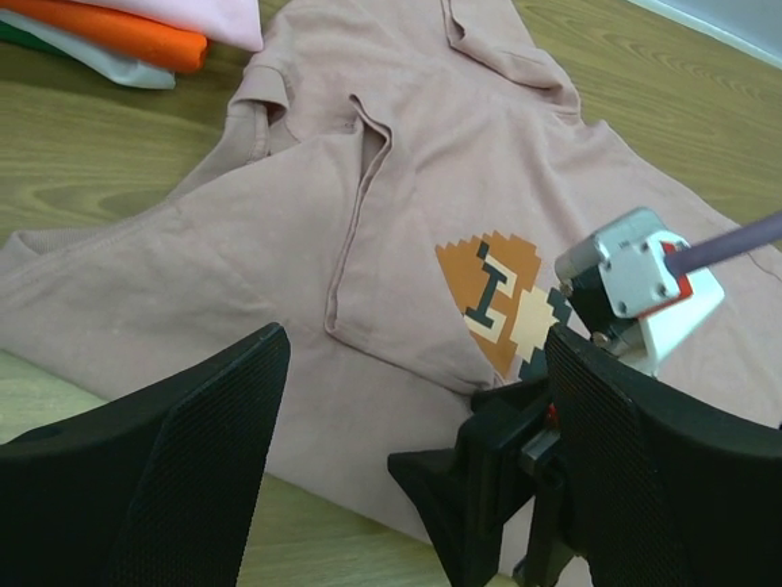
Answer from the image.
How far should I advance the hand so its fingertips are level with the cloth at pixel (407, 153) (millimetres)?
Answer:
Around 209 mm forward.
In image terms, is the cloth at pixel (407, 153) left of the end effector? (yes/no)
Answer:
Yes.
